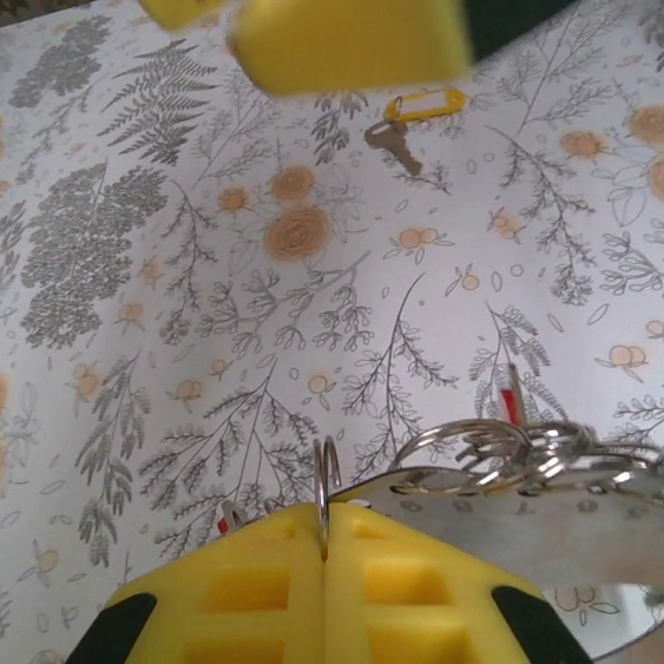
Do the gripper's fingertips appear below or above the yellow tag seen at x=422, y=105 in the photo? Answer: below
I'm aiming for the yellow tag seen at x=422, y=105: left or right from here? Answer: right
